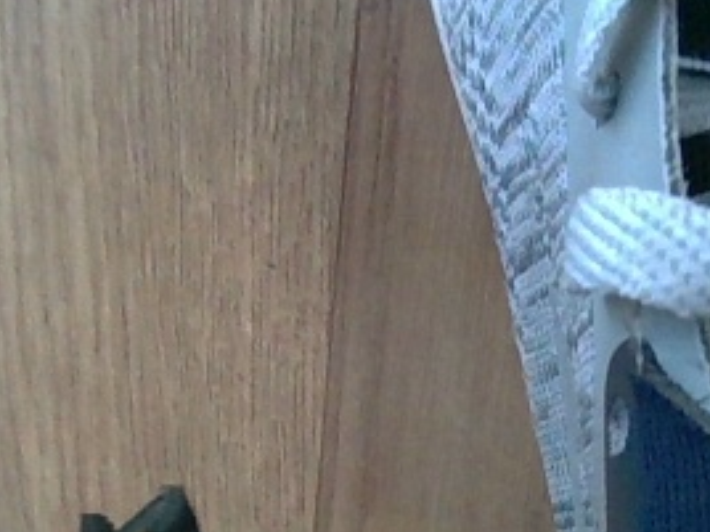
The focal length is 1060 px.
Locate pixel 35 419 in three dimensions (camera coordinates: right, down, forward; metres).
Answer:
(-0.067, 0.033, 0.227)

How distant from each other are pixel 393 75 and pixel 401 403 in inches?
2.37

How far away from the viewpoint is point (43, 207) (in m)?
0.216

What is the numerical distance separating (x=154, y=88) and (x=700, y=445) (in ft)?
0.496

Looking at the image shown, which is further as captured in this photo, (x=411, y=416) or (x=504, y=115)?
(x=411, y=416)

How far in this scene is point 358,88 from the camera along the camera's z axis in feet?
0.618

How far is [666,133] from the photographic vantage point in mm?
80

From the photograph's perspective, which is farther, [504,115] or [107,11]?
[107,11]

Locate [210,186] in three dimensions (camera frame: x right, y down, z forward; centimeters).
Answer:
(-2.7, -1.5, 20.2)

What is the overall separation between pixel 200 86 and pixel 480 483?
0.296 ft

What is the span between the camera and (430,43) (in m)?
0.182

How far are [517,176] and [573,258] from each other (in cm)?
3.8

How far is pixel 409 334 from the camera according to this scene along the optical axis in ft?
0.638

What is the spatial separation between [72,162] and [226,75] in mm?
38

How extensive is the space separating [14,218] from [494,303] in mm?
100

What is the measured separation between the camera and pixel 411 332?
194 millimetres

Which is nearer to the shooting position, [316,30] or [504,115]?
[504,115]

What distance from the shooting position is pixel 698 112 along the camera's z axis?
0.090 meters

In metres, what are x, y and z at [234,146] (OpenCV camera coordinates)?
(-0.022, -0.022, 0.199)

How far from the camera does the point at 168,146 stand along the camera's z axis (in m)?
0.204

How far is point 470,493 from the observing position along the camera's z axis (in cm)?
19.7
